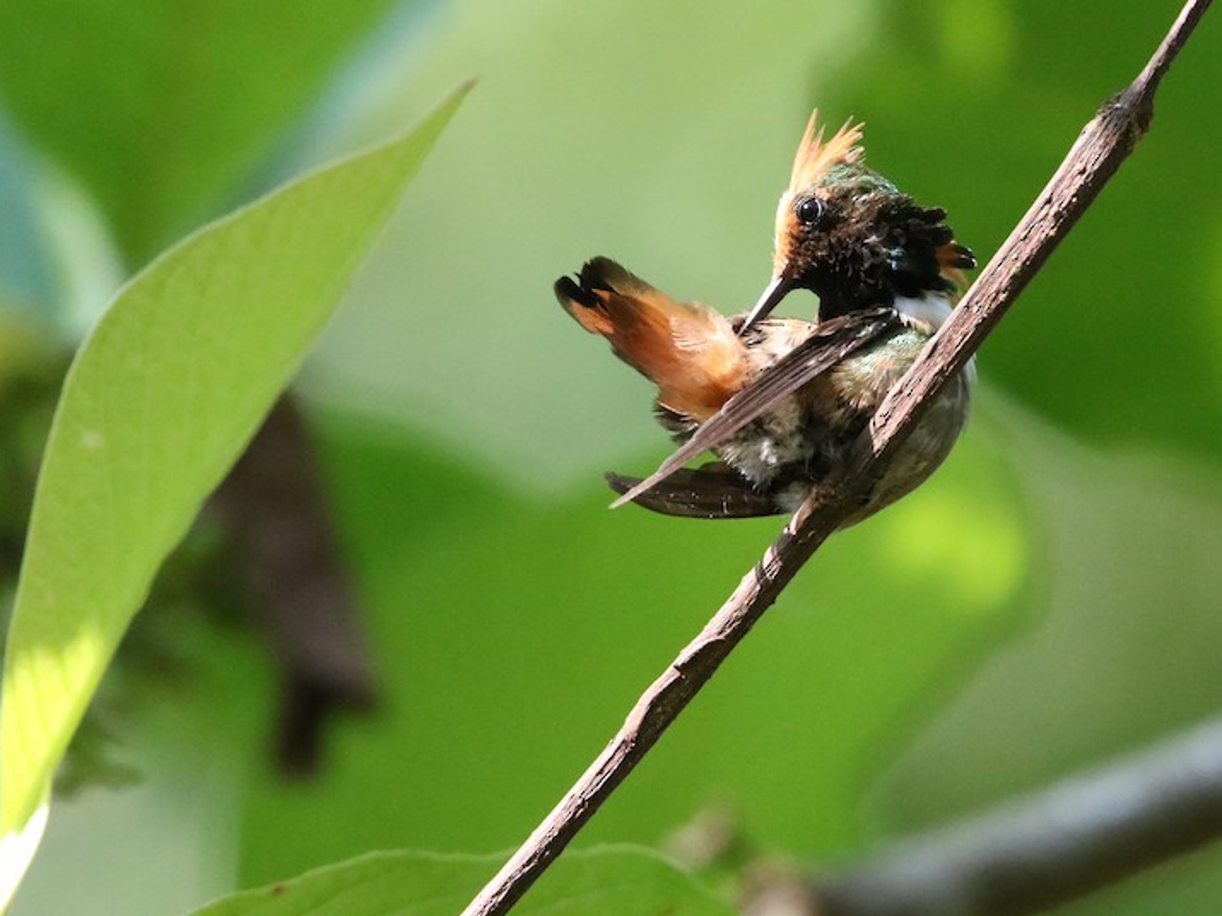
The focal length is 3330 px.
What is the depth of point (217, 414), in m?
0.365
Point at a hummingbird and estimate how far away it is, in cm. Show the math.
Pixel: (792, 363)
Endpoints: (616, 503), (944, 212)
Span in the image = √((944 - 616)² + (503 - 212)²) = 438 px
Actual span ≈ 4.4 cm
Depth = focal length · actual span / span in the image = 3330 · 4.4 / 438 = 33.5 cm
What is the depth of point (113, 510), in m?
0.363
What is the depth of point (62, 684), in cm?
36.7
